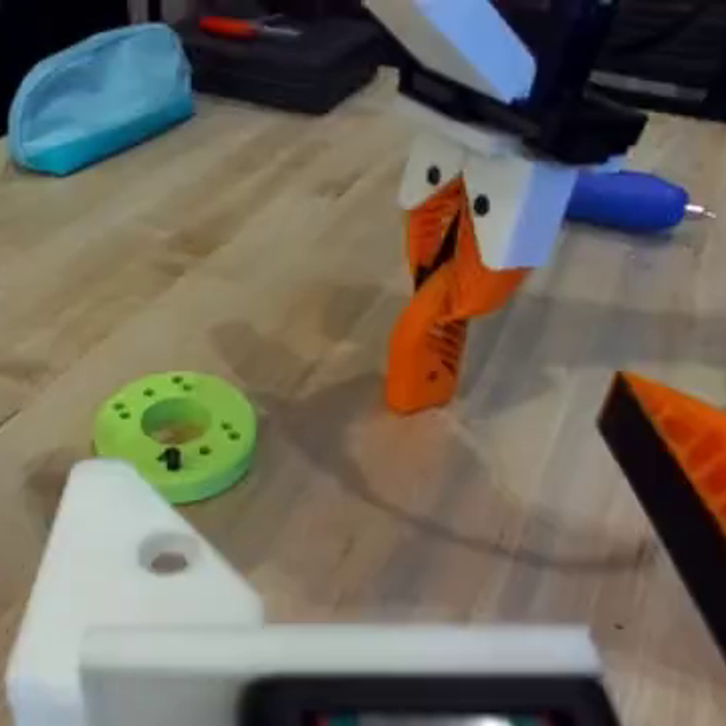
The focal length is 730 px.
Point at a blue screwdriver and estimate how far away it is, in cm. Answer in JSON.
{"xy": [628, 198], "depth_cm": 57.7}
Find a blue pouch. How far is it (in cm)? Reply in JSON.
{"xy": [103, 91], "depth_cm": 70.3}
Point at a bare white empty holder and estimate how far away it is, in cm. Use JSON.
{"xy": [124, 585], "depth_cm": 10.1}
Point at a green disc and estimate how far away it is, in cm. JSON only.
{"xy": [174, 428], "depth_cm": 41.7}
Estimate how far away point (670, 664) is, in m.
0.31
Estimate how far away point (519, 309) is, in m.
0.52
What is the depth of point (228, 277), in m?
0.55
